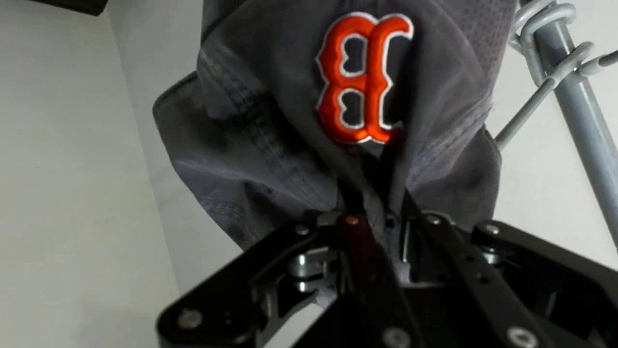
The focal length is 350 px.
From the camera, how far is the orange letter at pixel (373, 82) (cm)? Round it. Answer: 13 cm.
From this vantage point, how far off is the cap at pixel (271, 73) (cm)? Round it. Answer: 14 cm.
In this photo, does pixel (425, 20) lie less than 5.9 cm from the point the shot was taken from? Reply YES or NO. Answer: NO.
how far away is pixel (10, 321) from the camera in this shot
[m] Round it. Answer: 0.95 m.
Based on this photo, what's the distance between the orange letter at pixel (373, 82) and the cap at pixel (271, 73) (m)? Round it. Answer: 0.04 m.
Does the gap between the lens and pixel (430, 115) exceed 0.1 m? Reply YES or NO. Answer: YES.
